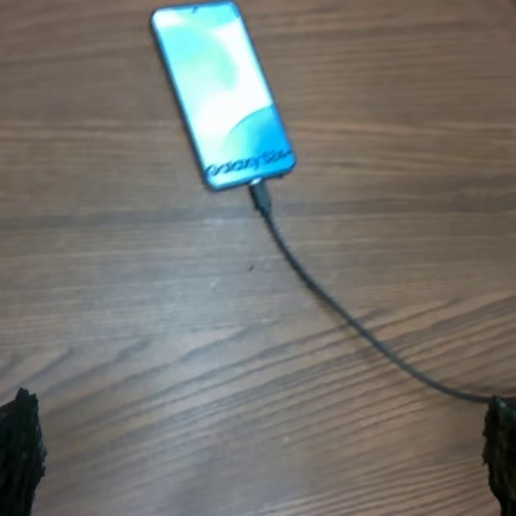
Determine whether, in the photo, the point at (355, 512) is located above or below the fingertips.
Below.
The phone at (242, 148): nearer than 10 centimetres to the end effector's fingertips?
Nope.
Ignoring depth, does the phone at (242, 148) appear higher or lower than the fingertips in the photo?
Higher.
